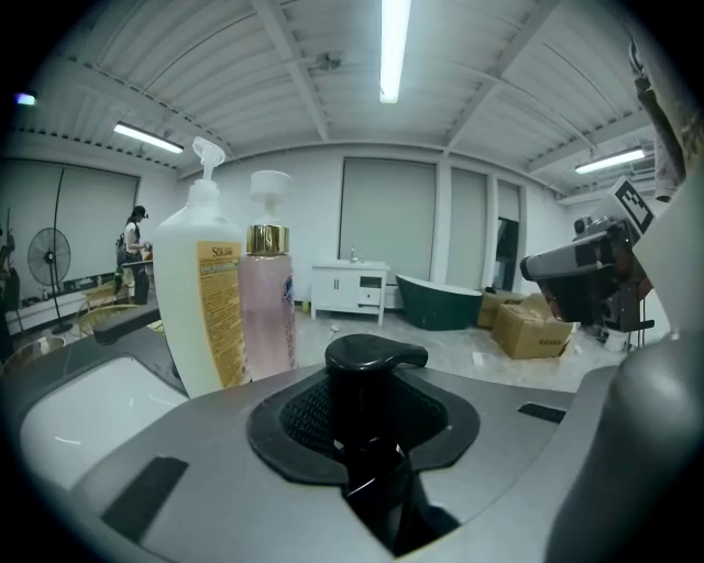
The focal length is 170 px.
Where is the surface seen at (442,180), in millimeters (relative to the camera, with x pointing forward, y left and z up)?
(2347, -1449, 1669)

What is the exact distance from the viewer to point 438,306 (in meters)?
1.967

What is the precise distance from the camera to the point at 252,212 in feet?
8.556

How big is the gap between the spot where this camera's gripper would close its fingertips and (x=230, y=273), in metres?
0.164

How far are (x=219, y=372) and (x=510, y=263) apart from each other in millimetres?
4147

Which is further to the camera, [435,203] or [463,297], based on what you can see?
[435,203]

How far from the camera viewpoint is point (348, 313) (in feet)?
8.207

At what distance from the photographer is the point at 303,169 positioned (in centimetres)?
248.3

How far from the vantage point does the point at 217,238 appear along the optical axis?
13.2 centimetres

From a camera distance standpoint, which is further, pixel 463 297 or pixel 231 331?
pixel 463 297

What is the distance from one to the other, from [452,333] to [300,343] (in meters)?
1.872

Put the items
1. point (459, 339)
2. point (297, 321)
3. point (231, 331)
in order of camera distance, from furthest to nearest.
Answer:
point (297, 321), point (459, 339), point (231, 331)

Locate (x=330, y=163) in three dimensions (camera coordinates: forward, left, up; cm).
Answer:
(245.1, 42.1, 198.5)

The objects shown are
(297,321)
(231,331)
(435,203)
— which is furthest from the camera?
(435,203)

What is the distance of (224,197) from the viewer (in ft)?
8.441

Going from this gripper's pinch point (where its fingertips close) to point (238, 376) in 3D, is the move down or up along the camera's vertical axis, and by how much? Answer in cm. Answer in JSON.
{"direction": "down", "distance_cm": 6.5}

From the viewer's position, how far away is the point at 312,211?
259.2cm

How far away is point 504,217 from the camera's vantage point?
241.4cm

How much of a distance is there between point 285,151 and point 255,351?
11.598ft

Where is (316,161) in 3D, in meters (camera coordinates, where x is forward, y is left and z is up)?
(2.451, 0.671, 2.052)

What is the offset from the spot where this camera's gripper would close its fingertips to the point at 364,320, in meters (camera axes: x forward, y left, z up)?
(2.210, -0.121, -0.509)

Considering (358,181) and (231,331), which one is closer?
(231,331)

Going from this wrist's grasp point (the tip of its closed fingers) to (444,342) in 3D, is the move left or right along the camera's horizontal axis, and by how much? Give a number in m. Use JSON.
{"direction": "right", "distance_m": 1.039}

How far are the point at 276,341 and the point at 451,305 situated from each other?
2.237 m

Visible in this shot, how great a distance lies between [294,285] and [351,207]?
1632 mm

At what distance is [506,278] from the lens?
9.081ft

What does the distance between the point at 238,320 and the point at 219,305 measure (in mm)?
38
